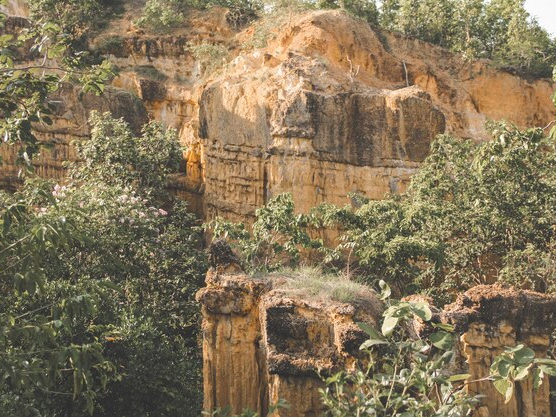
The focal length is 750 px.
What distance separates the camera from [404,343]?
483cm

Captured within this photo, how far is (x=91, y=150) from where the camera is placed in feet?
56.1

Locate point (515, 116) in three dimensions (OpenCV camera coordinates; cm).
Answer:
(811, -314, 2581)

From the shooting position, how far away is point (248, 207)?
19725 millimetres

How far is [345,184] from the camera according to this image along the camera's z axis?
19559 mm

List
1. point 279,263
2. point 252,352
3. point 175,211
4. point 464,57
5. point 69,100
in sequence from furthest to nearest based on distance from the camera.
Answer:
point 464,57, point 69,100, point 175,211, point 279,263, point 252,352

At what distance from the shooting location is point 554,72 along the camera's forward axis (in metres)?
5.07

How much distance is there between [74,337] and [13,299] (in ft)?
3.53

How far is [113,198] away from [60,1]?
49.2 ft

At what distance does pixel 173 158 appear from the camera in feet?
60.2

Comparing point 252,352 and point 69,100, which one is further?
point 69,100

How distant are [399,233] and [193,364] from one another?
496cm

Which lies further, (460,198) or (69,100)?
(69,100)

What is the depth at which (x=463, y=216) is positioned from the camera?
1513 centimetres

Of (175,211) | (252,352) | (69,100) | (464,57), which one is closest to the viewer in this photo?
(252,352)

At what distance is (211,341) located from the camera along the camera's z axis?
8966mm

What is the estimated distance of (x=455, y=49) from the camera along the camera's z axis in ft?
86.3

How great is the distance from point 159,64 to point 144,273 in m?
13.5

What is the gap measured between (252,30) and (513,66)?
9047 mm

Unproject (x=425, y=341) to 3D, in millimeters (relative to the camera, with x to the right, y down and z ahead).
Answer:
(1019, 919, 5215)

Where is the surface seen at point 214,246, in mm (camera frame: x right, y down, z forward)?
(-815, 488, 9645)

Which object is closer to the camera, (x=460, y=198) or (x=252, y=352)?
(x=252, y=352)

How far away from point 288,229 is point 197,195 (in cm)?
767
